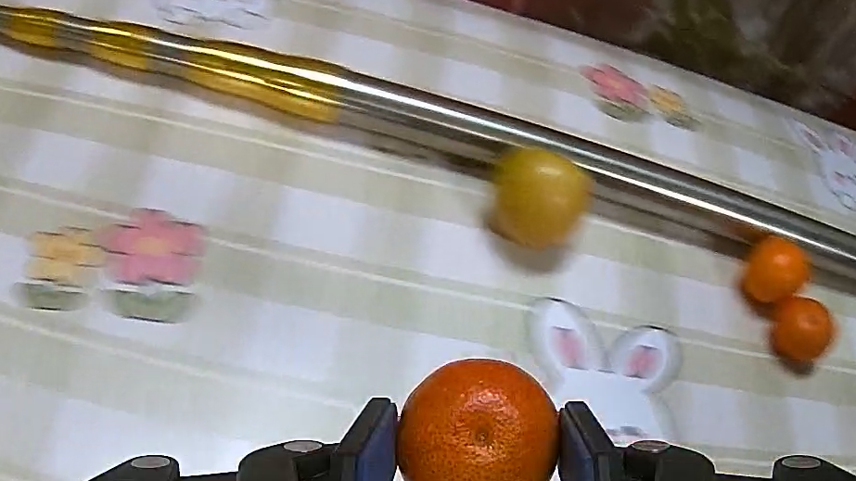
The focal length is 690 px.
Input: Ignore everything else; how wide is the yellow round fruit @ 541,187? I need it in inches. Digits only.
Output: 1.7
